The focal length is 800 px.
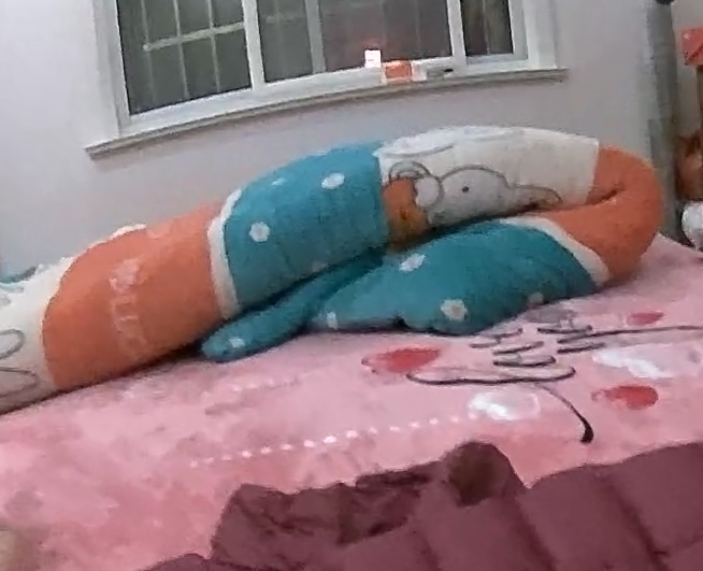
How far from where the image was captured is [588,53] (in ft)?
7.225

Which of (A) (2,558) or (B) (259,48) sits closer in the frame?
(A) (2,558)

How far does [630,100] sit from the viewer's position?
87.18 inches

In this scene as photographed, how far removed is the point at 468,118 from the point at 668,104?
1.871 feet

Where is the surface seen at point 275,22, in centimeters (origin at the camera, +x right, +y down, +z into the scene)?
(-25.7, -80.8, 235.1)

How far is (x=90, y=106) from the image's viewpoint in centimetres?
230.6

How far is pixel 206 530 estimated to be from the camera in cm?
48.6

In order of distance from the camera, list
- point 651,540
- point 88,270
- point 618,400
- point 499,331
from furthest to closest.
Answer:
point 88,270, point 499,331, point 618,400, point 651,540

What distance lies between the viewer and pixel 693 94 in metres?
2.079

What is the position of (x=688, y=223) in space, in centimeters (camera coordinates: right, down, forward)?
(93.0, -20.7, 212.3)

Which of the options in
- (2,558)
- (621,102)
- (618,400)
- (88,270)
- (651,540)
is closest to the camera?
(651,540)

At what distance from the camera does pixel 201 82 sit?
238.0cm

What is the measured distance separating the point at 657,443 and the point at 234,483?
0.954 ft

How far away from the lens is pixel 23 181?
2.323 m

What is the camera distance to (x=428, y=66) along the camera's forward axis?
226.6 centimetres

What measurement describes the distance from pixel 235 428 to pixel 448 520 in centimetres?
35.5

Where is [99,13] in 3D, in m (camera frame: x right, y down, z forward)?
(-0.795, -0.863, 2.291)

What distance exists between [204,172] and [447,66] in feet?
2.465

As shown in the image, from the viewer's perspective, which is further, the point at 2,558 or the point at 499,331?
the point at 499,331

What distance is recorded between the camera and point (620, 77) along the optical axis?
7.232ft

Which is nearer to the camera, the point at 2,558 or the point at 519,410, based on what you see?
the point at 2,558

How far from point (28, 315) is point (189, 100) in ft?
5.260

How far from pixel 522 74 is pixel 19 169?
59.23 inches
